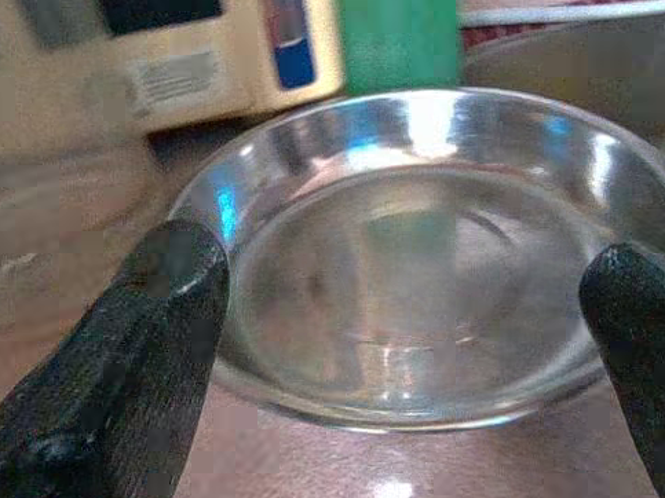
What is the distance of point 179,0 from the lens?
8.43 inches

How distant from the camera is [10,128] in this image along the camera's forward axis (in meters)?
0.176

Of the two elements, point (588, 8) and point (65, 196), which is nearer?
point (65, 196)

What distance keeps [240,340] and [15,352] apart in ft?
0.258

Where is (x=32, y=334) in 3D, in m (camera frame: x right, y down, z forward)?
(-0.100, 0.029, 0.193)

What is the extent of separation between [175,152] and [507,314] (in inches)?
6.34

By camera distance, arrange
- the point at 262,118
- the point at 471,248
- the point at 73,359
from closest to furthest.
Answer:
1. the point at 73,359
2. the point at 471,248
3. the point at 262,118

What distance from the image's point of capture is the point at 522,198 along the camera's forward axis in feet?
0.662

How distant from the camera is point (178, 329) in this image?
7.7 cm

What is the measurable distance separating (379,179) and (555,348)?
9.8cm

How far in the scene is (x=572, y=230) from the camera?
0.186 m

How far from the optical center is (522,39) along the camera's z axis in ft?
1.199

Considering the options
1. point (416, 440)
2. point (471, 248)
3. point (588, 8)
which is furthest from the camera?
point (588, 8)

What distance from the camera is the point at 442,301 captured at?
17.7cm

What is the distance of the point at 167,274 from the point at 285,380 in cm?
8.3

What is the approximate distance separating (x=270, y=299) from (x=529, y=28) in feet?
0.974

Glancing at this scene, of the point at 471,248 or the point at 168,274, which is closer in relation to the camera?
the point at 168,274

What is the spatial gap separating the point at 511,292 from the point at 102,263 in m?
0.141

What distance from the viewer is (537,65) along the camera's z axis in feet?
1.234

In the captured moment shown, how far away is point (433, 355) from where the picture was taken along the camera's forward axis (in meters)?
0.162

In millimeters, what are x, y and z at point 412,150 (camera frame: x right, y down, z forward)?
(32, -40, 222)

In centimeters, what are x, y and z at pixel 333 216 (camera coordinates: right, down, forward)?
(0.1, -1.2, 21.1)

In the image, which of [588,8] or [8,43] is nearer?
[8,43]
